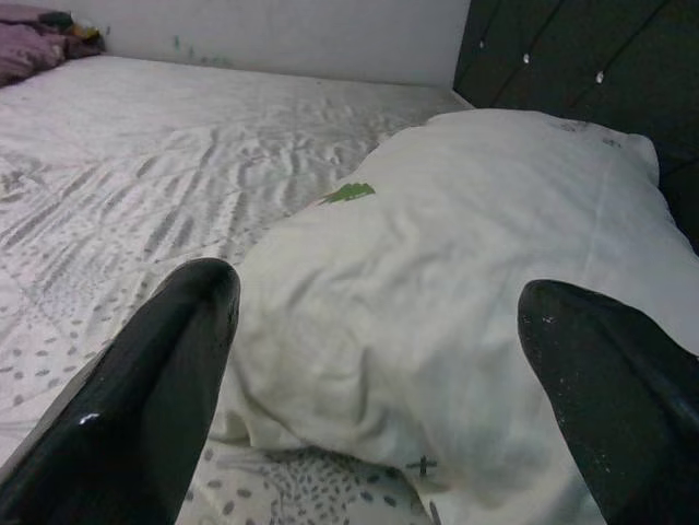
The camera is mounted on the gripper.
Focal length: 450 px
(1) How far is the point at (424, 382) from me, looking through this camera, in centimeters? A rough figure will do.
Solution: 23
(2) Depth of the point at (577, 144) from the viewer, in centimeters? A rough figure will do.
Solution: 42
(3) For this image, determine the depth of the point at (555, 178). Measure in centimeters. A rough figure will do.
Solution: 34
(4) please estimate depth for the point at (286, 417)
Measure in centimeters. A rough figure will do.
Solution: 28
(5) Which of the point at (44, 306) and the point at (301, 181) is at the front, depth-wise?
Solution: point at (44, 306)
